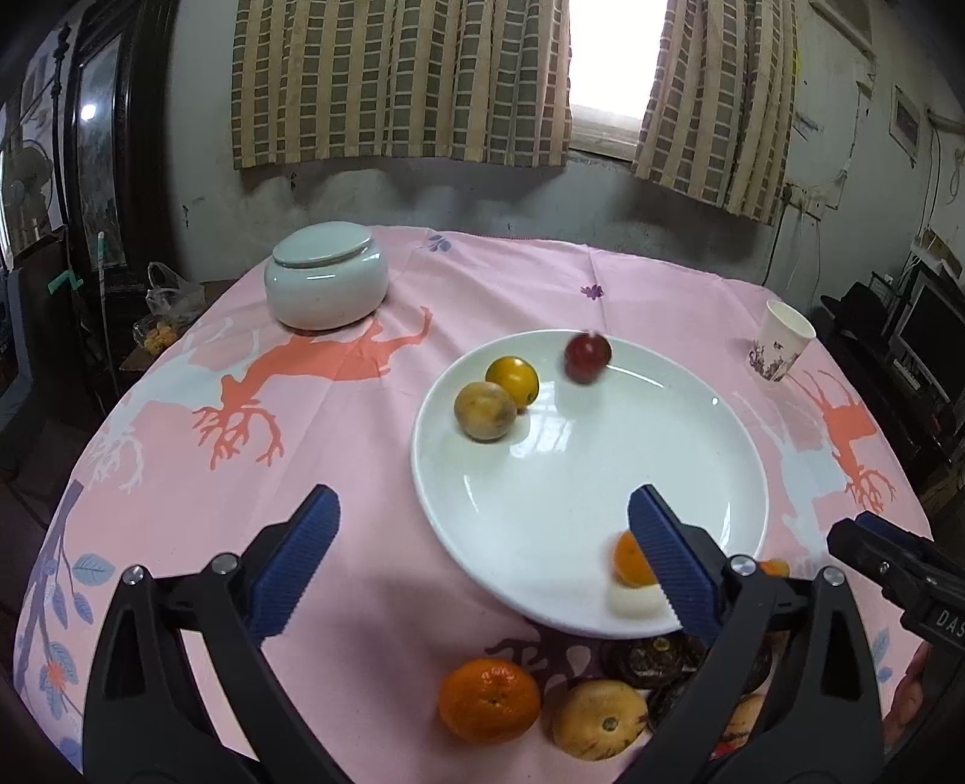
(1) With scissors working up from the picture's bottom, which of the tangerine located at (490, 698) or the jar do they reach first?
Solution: the tangerine
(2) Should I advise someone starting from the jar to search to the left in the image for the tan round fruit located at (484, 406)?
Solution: no
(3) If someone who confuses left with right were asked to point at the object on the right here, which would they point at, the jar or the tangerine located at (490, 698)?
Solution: the jar
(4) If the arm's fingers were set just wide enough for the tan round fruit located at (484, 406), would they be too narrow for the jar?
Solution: yes
